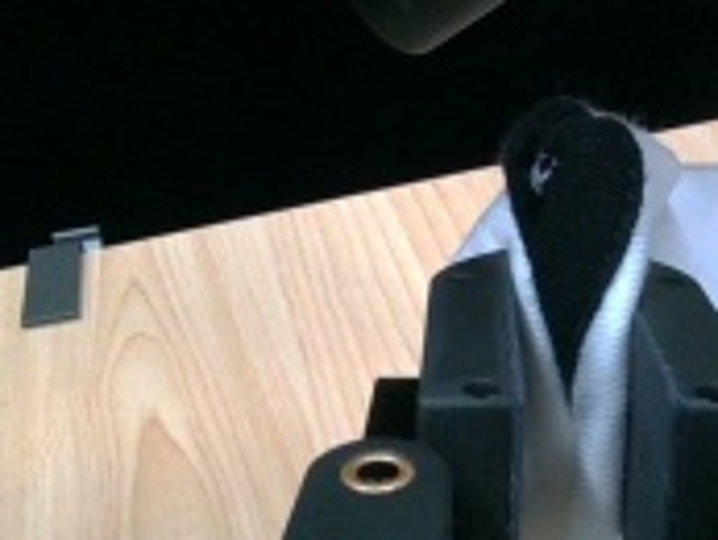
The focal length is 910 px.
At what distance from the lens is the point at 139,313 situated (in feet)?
1.170

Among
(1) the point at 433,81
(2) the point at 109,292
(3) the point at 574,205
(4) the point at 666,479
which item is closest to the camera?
(4) the point at 666,479

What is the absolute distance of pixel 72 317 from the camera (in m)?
0.357

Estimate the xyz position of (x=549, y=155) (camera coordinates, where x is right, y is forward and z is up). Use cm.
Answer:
(2.4, 10.9, 1.4)

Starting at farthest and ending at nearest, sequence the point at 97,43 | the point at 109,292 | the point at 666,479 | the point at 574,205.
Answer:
the point at 97,43, the point at 109,292, the point at 574,205, the point at 666,479

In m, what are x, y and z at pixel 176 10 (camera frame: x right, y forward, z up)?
(-0.171, 0.886, 0.247)

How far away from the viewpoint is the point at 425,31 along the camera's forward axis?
0.452 feet

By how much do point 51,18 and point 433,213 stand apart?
0.623 m

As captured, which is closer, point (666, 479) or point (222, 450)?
point (666, 479)

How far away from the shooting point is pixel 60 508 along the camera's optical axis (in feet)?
0.968

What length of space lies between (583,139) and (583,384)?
0.109ft

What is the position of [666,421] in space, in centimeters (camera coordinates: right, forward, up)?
(2.6, 7.4, -1.3)

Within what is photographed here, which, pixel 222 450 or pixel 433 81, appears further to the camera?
pixel 433 81

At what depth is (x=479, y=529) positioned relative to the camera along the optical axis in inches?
2.95

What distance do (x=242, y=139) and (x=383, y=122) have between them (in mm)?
151

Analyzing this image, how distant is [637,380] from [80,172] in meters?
0.969

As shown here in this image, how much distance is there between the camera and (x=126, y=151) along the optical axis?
979 mm

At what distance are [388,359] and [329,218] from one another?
85mm

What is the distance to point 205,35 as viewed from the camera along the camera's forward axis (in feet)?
2.967

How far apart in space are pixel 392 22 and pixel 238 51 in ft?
2.659

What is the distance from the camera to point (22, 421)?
323 mm

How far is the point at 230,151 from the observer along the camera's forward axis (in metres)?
0.991
